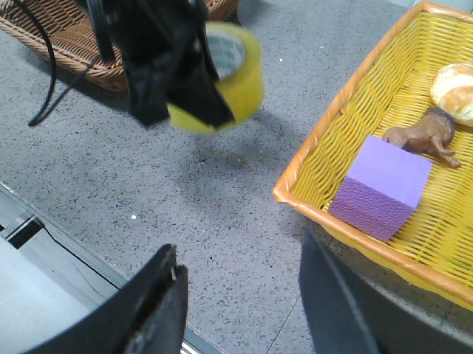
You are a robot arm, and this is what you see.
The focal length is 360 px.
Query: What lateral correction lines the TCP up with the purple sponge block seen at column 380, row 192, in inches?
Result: Something like 4.6 inches right.
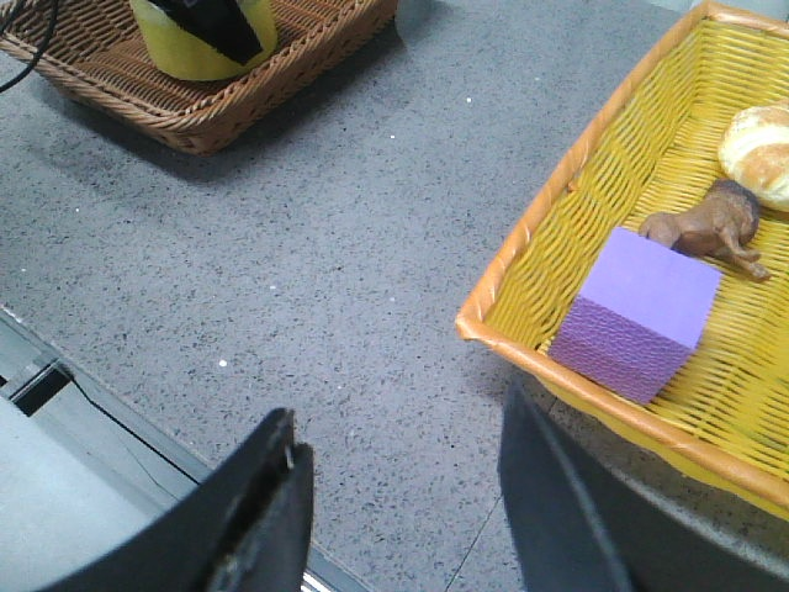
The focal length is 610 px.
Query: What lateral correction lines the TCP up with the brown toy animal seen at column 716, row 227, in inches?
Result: Something like 8.0 inches right.
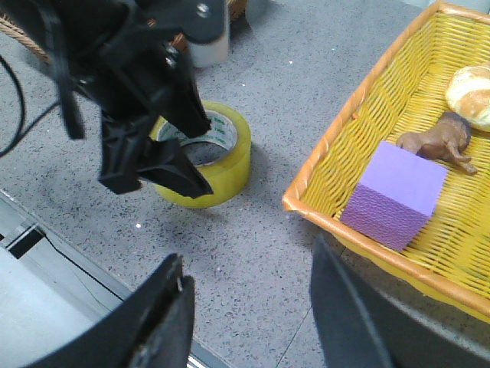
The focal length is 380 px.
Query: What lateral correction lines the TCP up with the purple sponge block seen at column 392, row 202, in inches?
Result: Something like 4.5 inches right.
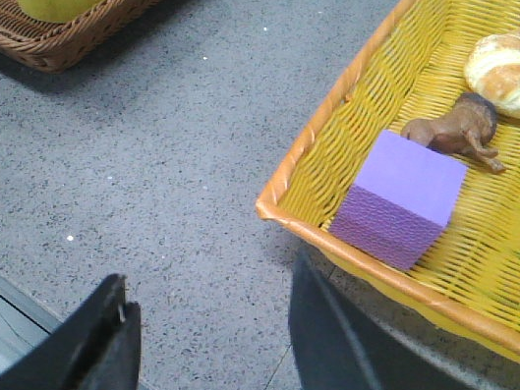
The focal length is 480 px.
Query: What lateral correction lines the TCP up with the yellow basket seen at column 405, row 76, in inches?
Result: Something like 7.2 inches right.
